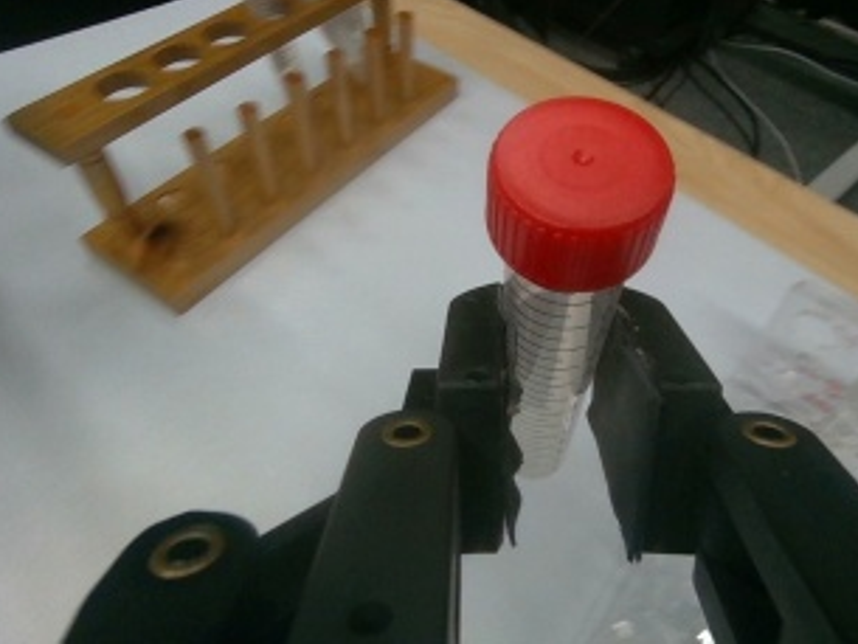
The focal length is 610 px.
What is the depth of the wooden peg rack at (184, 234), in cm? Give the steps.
True size ≈ 19.1 cm
Edges: (102, 209), (413, 59)
Size in pixels = √((413 - 102)² + (209 - 59)²) = 345 px
Distance from the camera = focal length · true size / size in pixels = 610 · 19.1 / 345 = 33.8 cm
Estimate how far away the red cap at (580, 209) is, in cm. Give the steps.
True size ≈ 1.8 cm
Edges: (580, 99), (580, 291)
Size in pixels = 291 - 99 = 192 px
Distance from the camera = focal length · true size / size in pixels = 610 · 1.8 / 192 = 5.7 cm
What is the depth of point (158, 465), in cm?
24.8
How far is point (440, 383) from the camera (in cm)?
7.7
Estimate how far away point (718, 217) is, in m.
0.365
